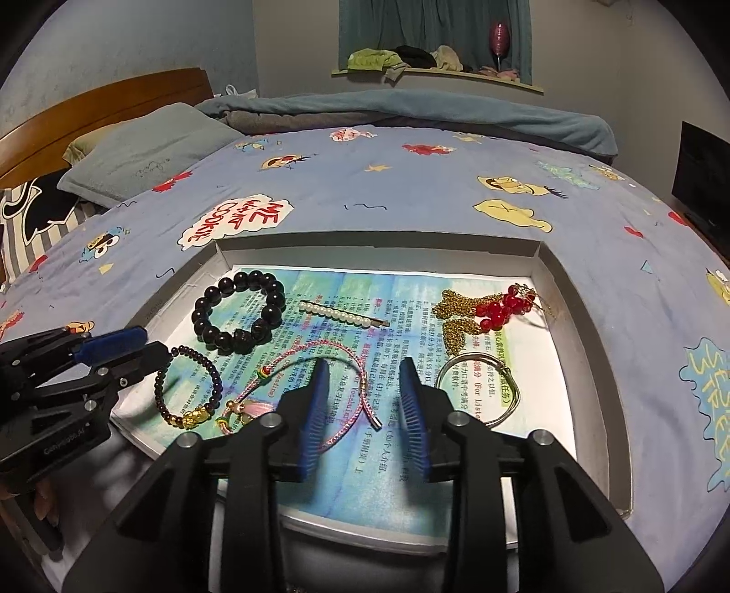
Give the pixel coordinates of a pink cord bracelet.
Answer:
[363,385]

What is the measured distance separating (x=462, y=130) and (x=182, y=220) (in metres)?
0.94

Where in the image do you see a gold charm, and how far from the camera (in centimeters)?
[191,388], 15.1 centimeters

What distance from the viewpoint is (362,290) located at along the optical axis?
0.689 feet

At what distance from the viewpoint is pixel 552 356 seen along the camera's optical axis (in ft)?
0.46

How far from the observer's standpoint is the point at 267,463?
0.204 ft

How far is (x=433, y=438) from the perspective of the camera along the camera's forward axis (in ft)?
0.24

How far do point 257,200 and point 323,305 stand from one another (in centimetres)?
27.2

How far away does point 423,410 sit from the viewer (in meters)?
0.09

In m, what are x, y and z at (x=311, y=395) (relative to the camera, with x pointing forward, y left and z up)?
(0.095, 0.018, -0.034)

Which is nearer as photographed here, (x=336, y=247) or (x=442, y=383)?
(x=442, y=383)

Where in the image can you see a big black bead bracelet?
(237,314)

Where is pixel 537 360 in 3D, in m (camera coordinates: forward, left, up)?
(0.140, -0.104, -0.036)

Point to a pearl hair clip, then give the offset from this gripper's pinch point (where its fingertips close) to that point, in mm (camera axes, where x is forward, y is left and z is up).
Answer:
(342, 314), offset (58, 13, 26)

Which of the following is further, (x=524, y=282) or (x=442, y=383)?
(x=524, y=282)

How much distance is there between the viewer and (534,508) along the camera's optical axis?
0.05 metres

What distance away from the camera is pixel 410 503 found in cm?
9.5

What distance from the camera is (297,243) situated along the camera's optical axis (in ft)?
0.75

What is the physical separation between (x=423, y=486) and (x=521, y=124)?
3.664ft

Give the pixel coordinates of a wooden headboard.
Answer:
[91, 114]

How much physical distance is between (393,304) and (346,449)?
0.345 feet

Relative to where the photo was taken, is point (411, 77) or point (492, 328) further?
point (411, 77)

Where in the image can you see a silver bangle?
(479,388)
